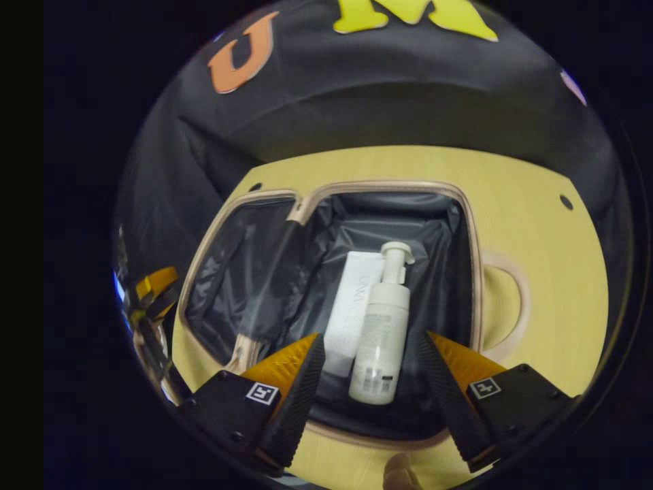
Operator: Who's farther from the camera here, the spot at pixel (476,404) or the spot at pixel (239,190)?
a: the spot at pixel (476,404)
b: the spot at pixel (239,190)
Robot: b: the spot at pixel (239,190)
Operator: Which object, the spot at pixel (304,401) or the spot at pixel (288,167), has more distance to the camera?
a: the spot at pixel (304,401)
b: the spot at pixel (288,167)
Robot: b: the spot at pixel (288,167)
Operator: Estimate how far from the lens the spot at pixel (440,370) is.
a: 18.2 centimeters
b: 5.7 centimeters
c: 12.3 centimeters
d: 8.4 centimeters
Robot: d: 8.4 centimeters
